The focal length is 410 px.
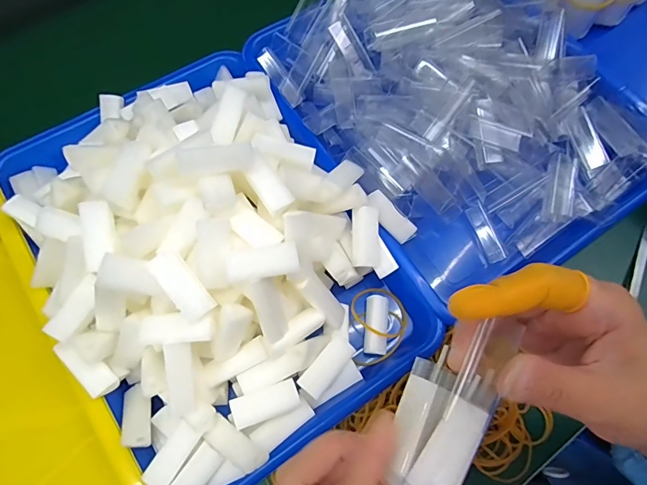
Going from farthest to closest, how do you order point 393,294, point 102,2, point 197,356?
1. point 102,2
2. point 393,294
3. point 197,356

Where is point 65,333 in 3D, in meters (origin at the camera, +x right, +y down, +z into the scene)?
(-0.164, 0.059, 0.264)

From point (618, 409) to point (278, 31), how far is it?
0.40m

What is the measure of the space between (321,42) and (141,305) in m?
0.29

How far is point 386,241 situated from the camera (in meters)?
0.32

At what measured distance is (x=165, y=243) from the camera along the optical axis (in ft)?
0.88

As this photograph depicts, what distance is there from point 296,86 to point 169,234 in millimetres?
210

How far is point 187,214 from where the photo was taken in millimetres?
274

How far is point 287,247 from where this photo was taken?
0.869ft

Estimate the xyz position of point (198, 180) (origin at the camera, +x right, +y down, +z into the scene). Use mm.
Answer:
(-79, -38, 265)

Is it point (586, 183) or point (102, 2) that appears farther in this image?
point (102, 2)

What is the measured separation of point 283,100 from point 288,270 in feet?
0.60

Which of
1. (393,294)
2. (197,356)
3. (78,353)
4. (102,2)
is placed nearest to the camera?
(78,353)

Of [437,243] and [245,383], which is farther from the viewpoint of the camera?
[437,243]

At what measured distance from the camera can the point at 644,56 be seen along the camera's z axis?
0.42 metres

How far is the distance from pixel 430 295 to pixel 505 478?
0.15 m

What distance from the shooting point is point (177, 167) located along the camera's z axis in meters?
0.26

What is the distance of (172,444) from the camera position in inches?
10.47

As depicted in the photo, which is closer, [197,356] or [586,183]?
[197,356]

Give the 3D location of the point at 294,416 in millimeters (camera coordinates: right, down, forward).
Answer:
(-20, 124, 284)

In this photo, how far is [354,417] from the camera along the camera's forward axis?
0.953ft

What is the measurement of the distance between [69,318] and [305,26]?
0.33m

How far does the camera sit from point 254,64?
39.6 centimetres
